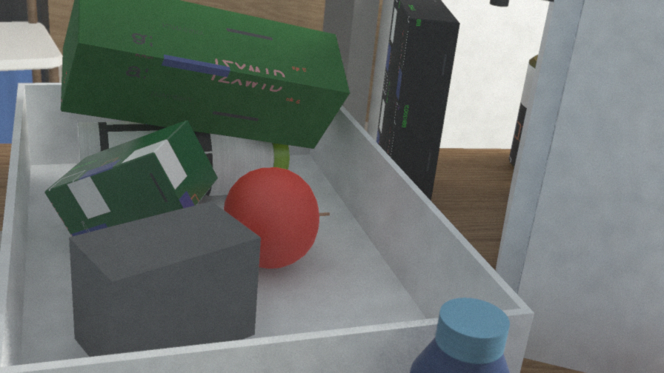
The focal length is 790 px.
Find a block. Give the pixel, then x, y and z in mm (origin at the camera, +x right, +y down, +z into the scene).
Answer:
(164, 282), at (-90, 52, 423)

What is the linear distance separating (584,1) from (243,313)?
0.260 meters

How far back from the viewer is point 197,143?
0.538 m

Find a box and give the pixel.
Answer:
(417,86)

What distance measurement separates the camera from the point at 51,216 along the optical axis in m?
0.597

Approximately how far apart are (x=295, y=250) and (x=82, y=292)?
0.484 feet

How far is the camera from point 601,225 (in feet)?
1.479

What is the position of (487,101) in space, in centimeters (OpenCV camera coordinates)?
(48.2, -26.5, 243.0)

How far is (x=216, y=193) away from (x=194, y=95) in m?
0.094

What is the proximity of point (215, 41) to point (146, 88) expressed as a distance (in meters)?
0.061

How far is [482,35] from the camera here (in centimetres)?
233.2

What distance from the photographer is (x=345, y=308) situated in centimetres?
52.1

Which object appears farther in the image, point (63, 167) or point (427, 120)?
point (63, 167)

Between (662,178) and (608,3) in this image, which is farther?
(662,178)

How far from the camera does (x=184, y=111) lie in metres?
0.591

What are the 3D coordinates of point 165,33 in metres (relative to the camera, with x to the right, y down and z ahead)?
(-0.118, -0.109, 0.559)

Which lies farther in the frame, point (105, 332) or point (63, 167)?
point (63, 167)

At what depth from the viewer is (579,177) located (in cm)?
44.3

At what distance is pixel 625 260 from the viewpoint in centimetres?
45.5
